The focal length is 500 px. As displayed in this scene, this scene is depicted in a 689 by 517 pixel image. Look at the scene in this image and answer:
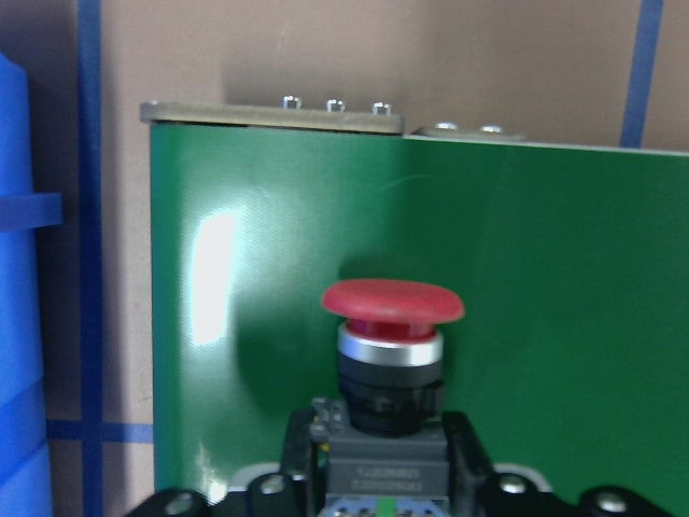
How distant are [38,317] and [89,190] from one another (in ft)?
0.20

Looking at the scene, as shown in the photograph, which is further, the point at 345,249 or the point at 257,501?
the point at 345,249

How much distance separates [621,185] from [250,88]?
5.93 inches

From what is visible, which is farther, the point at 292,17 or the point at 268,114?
the point at 292,17

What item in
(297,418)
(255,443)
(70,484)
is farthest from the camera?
(70,484)

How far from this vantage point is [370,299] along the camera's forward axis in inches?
5.55

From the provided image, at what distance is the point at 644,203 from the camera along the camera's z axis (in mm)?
164

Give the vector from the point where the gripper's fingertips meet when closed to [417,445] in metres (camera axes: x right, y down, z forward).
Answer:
(0.006, -0.008, -0.027)

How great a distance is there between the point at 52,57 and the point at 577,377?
0.24 m

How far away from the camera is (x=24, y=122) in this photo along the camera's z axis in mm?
207

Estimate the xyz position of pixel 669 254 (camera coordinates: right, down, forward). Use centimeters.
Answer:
(10.8, -0.2, 16.7)

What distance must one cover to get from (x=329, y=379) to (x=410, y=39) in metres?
0.15

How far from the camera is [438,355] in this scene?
14.3 centimetres

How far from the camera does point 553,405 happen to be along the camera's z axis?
0.17 m

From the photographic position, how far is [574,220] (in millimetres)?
164

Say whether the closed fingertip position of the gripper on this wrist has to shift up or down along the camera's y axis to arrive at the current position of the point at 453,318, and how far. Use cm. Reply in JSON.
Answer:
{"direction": "up", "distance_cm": 4.1}

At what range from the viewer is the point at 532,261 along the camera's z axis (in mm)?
166

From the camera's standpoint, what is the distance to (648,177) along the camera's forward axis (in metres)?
0.16

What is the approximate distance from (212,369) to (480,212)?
0.337 ft

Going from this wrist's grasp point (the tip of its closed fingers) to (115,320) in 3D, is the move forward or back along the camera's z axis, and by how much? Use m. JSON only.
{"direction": "forward", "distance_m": 0.072}

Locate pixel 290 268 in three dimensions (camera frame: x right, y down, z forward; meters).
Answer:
(-0.019, 0.003, 0.163)

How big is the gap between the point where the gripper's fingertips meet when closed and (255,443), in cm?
4.6

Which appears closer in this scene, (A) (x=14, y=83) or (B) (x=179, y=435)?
(B) (x=179, y=435)

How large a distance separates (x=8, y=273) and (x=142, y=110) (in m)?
0.10

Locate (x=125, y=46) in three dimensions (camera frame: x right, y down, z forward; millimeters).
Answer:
(-94, -91, 212)

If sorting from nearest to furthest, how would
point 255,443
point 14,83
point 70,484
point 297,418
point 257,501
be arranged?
point 257,501
point 297,418
point 255,443
point 14,83
point 70,484

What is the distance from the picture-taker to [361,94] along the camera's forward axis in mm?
218
